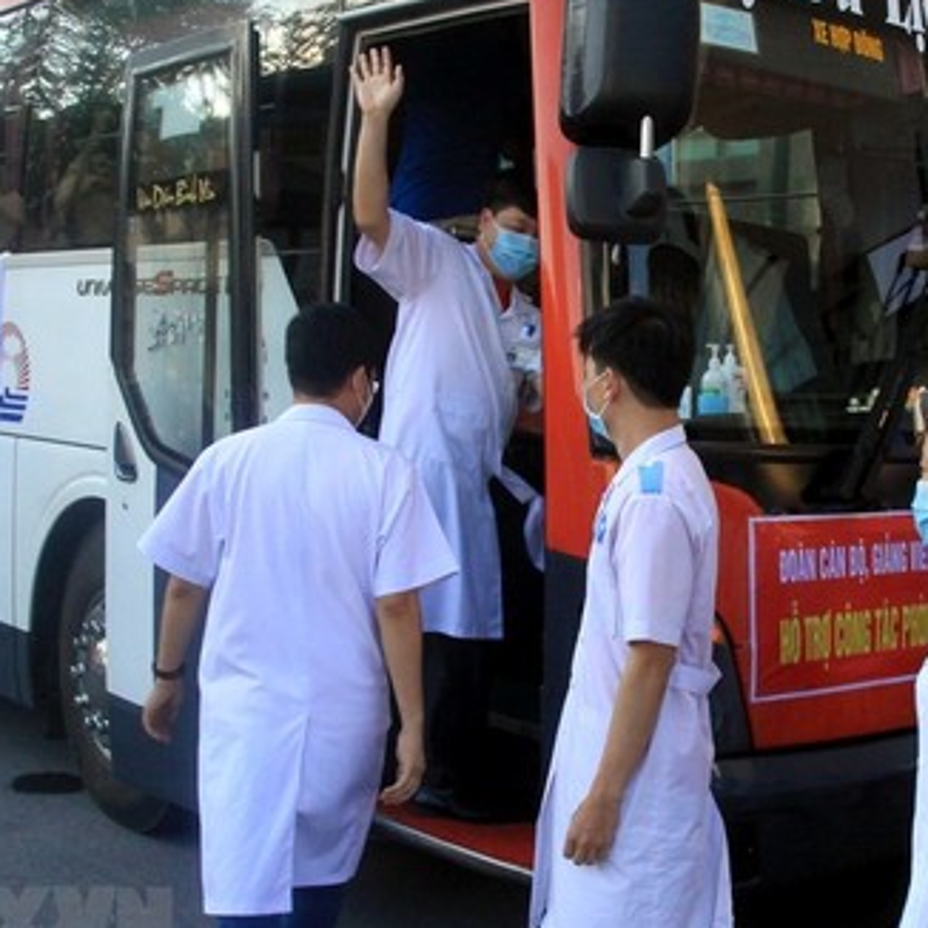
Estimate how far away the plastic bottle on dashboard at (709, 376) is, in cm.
426.2
